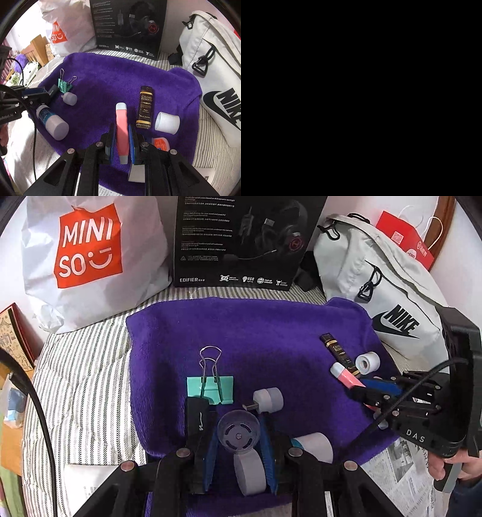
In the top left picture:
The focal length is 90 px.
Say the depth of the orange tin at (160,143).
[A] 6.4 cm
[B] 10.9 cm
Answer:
B
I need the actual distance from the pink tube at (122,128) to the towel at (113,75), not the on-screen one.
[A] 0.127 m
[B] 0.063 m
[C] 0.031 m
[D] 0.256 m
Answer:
A
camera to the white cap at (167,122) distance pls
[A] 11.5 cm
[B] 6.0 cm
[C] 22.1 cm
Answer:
A
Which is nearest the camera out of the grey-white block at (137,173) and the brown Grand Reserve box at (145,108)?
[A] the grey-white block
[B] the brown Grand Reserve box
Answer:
A
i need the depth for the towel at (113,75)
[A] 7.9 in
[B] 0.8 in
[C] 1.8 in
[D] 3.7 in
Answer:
A
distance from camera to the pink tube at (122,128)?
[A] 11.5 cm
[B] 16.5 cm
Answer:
A
